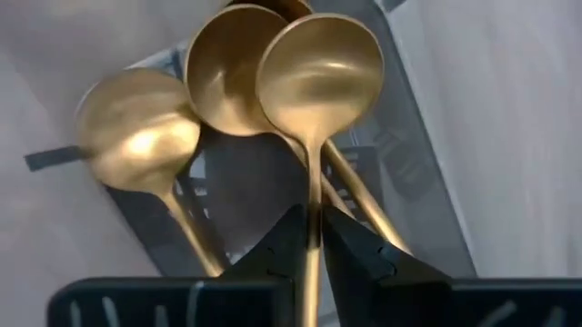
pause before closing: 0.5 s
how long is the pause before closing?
the pause before closing is 0.5 s.
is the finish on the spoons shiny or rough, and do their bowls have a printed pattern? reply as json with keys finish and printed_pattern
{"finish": "shiny", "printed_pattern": false}
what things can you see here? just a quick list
gold spoons, a clear container, black gripper fingers
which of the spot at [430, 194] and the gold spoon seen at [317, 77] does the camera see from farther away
the spot at [430, 194]
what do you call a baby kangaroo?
a baby kangaroo is called a joey.
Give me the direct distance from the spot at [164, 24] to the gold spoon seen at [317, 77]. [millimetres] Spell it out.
sixty millimetres
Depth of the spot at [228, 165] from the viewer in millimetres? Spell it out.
one hundred eighteen millimetres
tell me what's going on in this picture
a black gripper is positioned over some gold round-bowled spoons lying in a see-through container on a pale surface.
